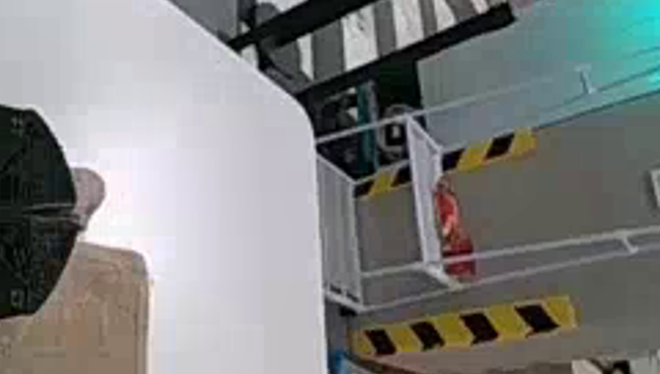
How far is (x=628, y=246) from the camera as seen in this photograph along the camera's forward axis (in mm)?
1701

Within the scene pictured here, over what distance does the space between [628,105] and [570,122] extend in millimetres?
180

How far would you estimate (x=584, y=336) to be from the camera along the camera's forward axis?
2092mm

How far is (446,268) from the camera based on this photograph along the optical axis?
196.1cm

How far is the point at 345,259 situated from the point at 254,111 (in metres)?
1.717

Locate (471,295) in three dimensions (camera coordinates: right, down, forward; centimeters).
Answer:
(48.0, 37.5, 208.5)

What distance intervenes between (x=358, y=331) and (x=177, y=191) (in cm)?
189.8

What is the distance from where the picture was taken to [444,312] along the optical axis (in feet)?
6.962

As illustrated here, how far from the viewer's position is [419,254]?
2259 millimetres

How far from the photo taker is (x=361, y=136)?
256.3cm

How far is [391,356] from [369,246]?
1.407ft

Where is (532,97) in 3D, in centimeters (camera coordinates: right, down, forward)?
(73.7, -32.8, 228.6)

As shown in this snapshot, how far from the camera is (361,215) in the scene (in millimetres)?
2445

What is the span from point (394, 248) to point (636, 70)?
1.018 metres

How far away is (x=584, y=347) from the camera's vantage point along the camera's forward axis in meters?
2.294

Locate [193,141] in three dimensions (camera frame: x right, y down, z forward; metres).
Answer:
(-0.116, -0.038, 0.498)

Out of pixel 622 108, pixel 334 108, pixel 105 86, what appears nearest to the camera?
pixel 105 86

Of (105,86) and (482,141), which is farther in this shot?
(482,141)

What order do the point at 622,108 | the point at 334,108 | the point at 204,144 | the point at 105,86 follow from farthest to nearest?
the point at 334,108 → the point at 622,108 → the point at 204,144 → the point at 105,86

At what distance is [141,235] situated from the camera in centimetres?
41.8

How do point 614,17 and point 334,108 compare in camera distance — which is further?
point 334,108

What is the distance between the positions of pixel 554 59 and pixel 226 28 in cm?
122.6

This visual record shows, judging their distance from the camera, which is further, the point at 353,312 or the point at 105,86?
the point at 353,312
